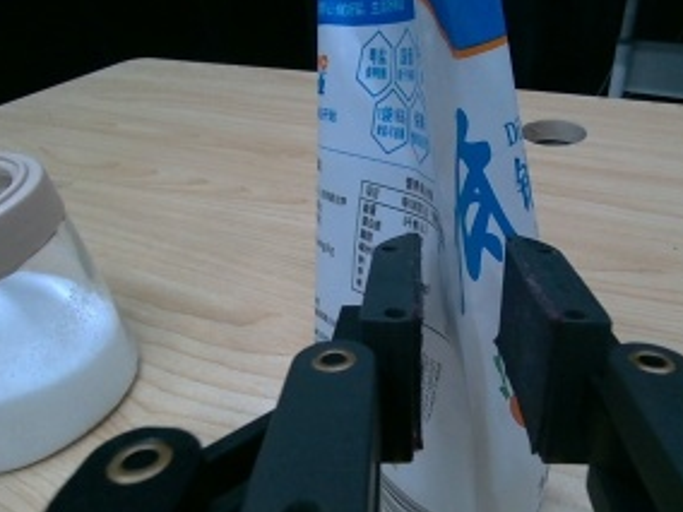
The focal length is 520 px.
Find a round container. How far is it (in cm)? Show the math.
Location: (22, 344)
Edges: (24, 157), (24, 465)
Apparent span = 465 - 157 = 308 px
Physical span ≈ 11.0 cm
Depth = focal length × physical span / apparent span = 520 × 11.0 / 308 = 18.6 cm
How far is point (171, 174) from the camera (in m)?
0.381
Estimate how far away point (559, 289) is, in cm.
8.1
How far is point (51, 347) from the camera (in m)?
0.179
